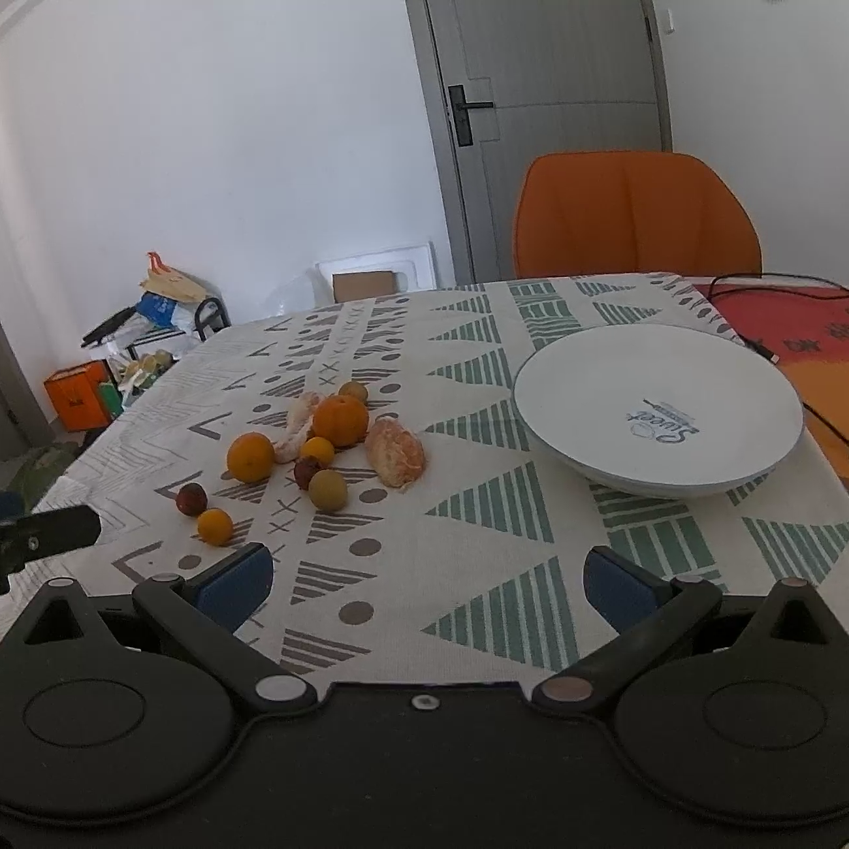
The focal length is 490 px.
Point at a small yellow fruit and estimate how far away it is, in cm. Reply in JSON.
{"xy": [326, 488], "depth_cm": 31.5}
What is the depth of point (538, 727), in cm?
4.9
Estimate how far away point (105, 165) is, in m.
1.599
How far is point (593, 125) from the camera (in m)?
1.438
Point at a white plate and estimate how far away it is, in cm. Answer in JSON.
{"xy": [659, 411], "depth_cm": 33.9}
